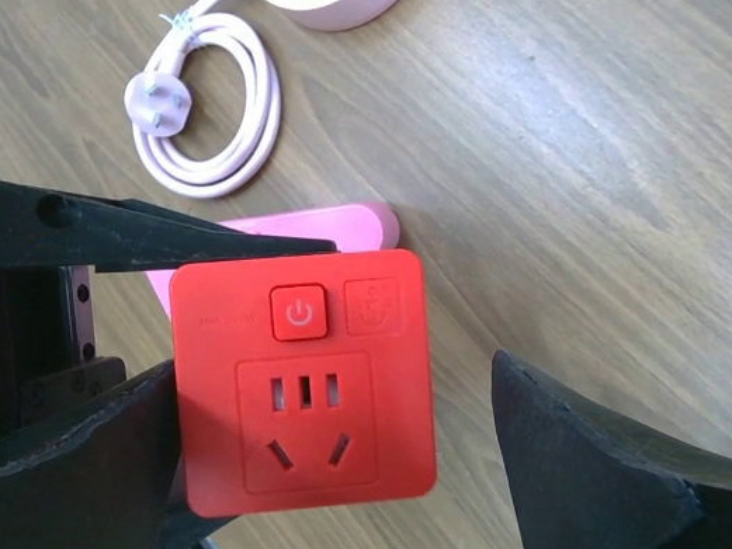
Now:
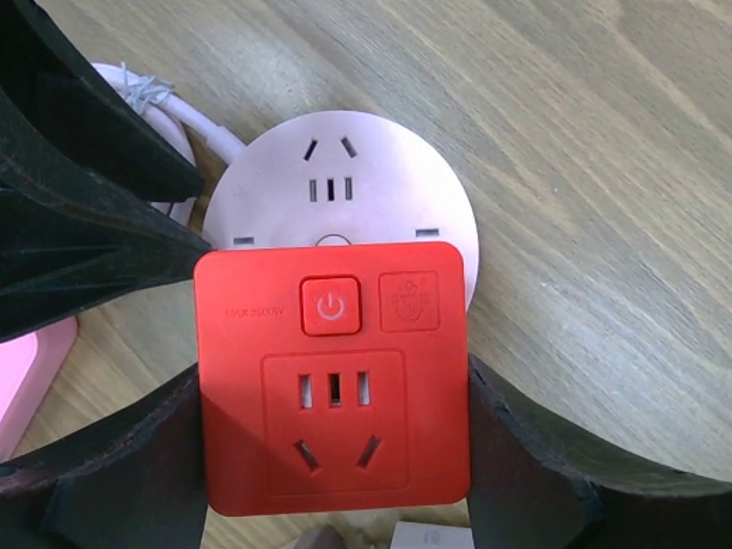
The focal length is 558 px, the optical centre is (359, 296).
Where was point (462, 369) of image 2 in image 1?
on the gripper
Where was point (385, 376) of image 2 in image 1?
moved
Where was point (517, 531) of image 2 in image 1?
on the gripper
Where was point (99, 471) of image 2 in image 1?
on the gripper
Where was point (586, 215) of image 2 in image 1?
out of view
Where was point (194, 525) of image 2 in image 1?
on the gripper
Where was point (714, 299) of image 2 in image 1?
out of view
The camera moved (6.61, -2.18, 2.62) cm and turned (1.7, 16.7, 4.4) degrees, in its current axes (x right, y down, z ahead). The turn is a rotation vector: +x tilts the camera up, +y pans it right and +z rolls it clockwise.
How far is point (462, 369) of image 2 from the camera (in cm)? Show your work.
Same point in image 1: it moves with the camera, so can't triangulate
Depth ~ 12.1 cm
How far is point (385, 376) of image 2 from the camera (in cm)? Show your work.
Same point in image 1: it moved, so can't triangulate
Depth ~ 12.0 cm
